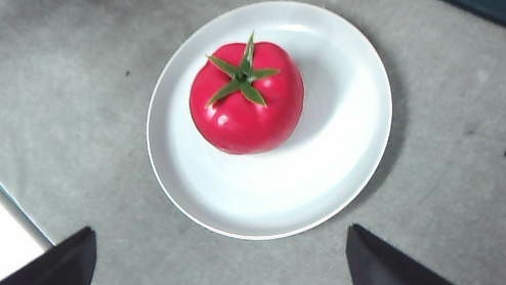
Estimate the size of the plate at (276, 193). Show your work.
Real size ≈ 18.4 cm
Opposite edges: (179, 209), (358, 30)
Apparent size = sqrt((358 - 179)^2 + (209 - 30)^2) = 253 px
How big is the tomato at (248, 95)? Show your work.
Real size ≈ 7.7 cm
Opposite edges: (222, 148), (274, 44)
Apparent size = sqrt((274 - 222)^2 + (148 - 44)^2) = 116 px
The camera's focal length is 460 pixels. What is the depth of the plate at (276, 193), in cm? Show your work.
Depth = focal length * real size / apparent size = 460 * 18.4 / 253 = 33.5 cm
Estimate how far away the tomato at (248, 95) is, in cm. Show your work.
Depth = focal length * real size / apparent size = 460 * 7.7 / 116 = 30.5 cm
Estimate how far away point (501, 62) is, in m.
0.309
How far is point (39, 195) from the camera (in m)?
0.407
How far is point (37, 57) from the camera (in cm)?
45.9
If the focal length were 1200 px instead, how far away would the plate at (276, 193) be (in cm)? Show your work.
Depth = focal length * real size / apparent size = 1200 * 18.4 / 253 = 87.3 cm
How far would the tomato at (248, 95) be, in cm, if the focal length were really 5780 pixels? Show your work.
Depth = focal length * real size / apparent size = 5780 * 7.7 / 116 = 383.7 cm
